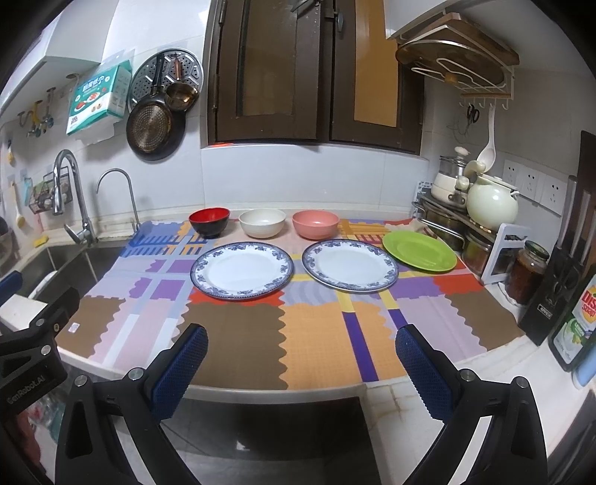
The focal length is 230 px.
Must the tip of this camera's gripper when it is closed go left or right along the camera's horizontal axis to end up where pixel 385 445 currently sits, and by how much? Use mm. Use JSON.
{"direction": "right", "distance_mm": 92}

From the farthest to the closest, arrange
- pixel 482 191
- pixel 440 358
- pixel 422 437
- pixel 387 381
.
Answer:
pixel 482 191
pixel 387 381
pixel 422 437
pixel 440 358

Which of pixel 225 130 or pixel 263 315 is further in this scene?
pixel 225 130

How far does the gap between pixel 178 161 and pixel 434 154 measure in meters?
0.853

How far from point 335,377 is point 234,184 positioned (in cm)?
59.9

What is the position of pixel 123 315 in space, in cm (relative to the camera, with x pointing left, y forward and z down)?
(32.8, 32.0, 10.7)

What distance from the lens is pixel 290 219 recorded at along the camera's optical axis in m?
0.710

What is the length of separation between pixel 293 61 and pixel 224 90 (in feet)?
0.756

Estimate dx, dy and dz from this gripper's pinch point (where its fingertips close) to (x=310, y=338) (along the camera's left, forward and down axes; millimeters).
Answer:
(-12, 193, 83)

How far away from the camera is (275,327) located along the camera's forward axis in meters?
0.340

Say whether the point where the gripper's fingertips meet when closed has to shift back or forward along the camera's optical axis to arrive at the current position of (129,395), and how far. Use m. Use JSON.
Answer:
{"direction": "back", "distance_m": 0.081}

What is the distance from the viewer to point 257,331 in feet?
1.085

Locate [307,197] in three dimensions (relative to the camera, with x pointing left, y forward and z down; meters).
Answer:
(-0.019, 0.706, -0.185)

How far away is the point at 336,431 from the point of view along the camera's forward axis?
0.201 meters

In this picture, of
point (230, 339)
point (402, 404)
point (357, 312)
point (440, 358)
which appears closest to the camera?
point (440, 358)

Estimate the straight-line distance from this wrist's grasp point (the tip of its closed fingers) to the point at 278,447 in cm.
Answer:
17.8

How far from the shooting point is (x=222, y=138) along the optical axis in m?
0.632

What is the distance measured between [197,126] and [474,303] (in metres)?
0.853

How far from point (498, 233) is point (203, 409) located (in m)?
0.616

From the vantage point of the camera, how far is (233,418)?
0.211 meters

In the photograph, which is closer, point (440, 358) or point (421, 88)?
point (440, 358)

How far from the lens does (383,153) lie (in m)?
0.647

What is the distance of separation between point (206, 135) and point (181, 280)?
0.470 meters

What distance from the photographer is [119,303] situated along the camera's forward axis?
1.129 ft

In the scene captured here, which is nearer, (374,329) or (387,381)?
(387,381)

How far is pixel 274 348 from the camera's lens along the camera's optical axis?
30.4 centimetres

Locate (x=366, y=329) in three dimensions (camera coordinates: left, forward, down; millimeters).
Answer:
(-102, 340, 114)
